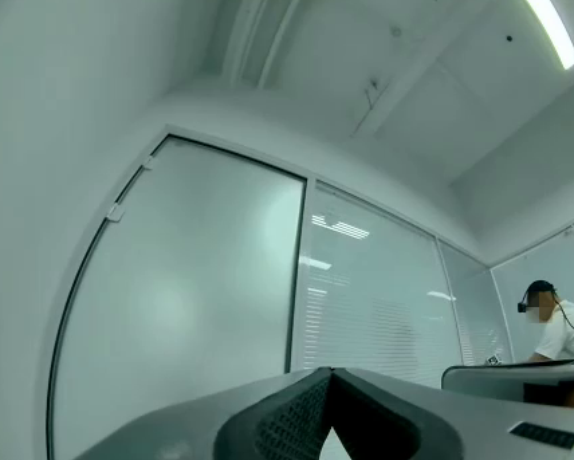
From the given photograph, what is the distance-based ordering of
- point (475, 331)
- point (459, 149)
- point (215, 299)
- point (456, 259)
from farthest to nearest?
point (459, 149) > point (456, 259) > point (475, 331) > point (215, 299)

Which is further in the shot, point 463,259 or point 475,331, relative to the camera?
point 463,259

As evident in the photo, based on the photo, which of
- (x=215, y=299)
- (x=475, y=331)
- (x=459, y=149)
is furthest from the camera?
(x=459, y=149)

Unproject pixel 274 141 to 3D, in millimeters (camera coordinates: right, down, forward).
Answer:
(-100, -617, 1418)

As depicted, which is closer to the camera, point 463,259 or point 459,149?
point 463,259

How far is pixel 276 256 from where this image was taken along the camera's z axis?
960 millimetres

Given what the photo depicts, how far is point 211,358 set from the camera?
637mm

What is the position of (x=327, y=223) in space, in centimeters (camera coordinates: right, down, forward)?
(23.6, -4.3, 117.6)

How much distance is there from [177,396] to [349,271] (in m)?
0.948

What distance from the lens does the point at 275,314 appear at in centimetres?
80.2

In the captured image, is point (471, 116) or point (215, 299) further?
point (471, 116)

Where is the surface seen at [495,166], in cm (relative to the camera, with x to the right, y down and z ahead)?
(284.5, -107.2, 196.3)

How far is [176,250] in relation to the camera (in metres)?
0.831

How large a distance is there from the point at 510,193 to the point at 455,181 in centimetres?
92.9

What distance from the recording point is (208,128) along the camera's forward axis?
127.7 centimetres

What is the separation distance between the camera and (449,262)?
4.794 ft

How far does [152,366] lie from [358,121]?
8.809 feet

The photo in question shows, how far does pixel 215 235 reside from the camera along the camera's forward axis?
3.027 ft

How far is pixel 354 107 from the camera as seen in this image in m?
2.071

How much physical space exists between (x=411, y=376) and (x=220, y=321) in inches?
40.18

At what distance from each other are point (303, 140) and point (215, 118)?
0.652 meters

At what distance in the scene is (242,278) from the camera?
849 mm

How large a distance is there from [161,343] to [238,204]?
2.314 ft
